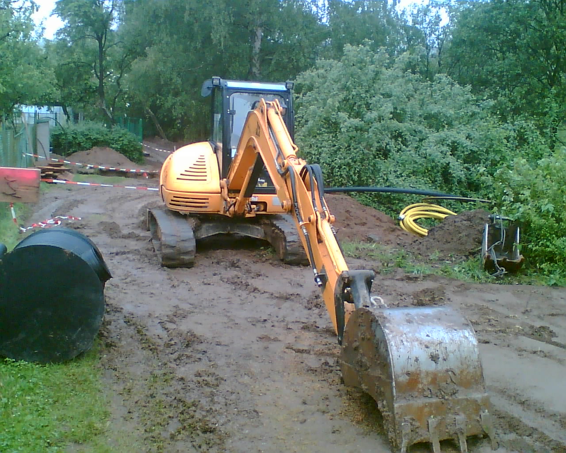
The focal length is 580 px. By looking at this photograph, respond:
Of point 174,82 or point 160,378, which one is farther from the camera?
point 174,82

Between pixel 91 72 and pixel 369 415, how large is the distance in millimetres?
35082

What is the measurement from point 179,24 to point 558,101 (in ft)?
48.4

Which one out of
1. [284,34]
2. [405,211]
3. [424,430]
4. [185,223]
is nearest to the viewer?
[424,430]

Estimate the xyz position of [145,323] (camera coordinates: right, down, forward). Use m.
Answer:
(-1.41, 0.99, 5.96)

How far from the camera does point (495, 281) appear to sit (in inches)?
315

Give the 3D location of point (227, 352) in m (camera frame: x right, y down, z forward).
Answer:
(-0.50, 1.14, 5.28)

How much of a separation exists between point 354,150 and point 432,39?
16.7m

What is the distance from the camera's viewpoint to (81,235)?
5.58 meters

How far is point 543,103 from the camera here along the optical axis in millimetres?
19141

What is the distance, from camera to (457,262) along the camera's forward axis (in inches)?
347

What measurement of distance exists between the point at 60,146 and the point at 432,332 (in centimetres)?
2563

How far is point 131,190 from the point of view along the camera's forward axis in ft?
58.0

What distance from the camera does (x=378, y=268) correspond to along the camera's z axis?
8.32 metres

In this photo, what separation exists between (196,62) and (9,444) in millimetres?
23093

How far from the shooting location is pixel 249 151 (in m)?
7.48

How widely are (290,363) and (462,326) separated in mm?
1764

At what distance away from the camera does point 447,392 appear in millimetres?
3531

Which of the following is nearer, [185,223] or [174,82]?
[185,223]

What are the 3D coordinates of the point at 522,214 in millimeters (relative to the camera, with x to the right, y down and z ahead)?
(3584, -175, 8688)

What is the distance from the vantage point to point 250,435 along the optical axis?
3.79 metres

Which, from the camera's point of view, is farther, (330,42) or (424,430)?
(330,42)

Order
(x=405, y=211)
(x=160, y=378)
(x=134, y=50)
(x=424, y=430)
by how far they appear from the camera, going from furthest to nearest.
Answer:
(x=134, y=50) → (x=405, y=211) → (x=160, y=378) → (x=424, y=430)
